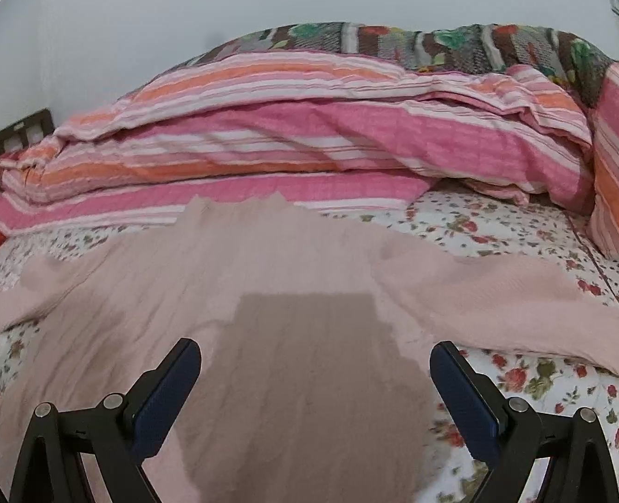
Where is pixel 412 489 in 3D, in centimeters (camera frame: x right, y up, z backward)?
(5.0, -11.6, -9.7)

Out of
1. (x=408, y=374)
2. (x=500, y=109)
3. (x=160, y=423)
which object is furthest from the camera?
(x=500, y=109)

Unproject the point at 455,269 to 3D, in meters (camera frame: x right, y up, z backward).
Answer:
(0.133, -0.016, -0.238)

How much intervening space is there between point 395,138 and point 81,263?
46.7cm

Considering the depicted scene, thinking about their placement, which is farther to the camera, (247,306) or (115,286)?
(115,286)

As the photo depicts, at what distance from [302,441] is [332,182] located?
0.332 m

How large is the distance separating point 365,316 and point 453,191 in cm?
30.5

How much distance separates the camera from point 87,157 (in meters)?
0.440

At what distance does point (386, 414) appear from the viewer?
0.138 metres

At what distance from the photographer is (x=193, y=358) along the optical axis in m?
0.100

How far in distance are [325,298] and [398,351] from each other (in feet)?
0.239

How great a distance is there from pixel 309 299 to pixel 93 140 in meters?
0.558

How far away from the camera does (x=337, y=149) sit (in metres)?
0.373

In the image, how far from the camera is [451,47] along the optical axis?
1.235 ft

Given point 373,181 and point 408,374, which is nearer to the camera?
point 408,374

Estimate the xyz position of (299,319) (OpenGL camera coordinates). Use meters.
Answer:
(-0.008, -0.050, -0.207)

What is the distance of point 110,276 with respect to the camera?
287 mm

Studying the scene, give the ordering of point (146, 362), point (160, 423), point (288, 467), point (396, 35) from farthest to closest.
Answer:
point (396, 35) → point (146, 362) → point (288, 467) → point (160, 423)

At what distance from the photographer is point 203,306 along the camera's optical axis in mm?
228

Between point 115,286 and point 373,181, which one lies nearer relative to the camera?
point 115,286

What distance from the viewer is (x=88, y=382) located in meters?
0.160

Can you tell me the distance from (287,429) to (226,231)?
24.4 centimetres

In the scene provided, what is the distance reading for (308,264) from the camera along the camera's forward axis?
264mm
